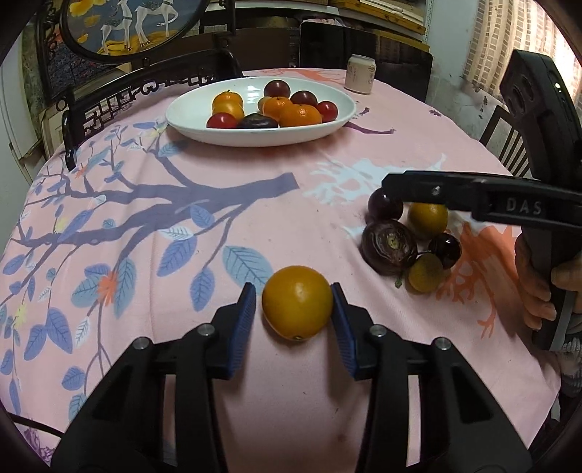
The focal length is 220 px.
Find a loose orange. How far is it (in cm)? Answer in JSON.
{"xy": [297, 307], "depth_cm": 9.5}
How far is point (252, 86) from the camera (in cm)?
33.6
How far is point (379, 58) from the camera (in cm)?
145.0
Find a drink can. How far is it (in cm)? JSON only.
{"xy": [360, 78], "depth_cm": 39.1}
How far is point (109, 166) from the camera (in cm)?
20.7
